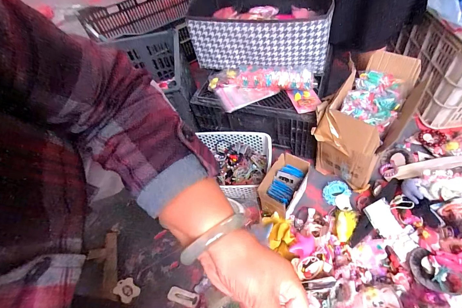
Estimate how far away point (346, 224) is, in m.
0.64
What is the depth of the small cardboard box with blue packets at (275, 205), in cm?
67.9
